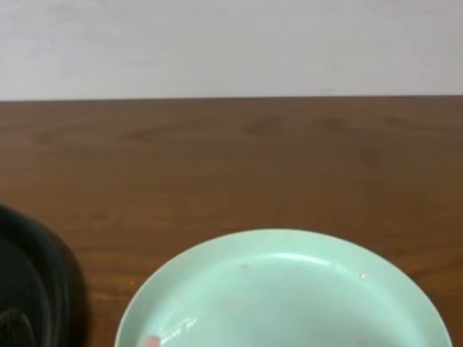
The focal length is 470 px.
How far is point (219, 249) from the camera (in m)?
0.337
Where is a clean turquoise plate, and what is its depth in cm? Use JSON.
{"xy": [281, 334], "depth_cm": 29.4}
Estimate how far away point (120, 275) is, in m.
0.349
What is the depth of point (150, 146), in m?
0.517
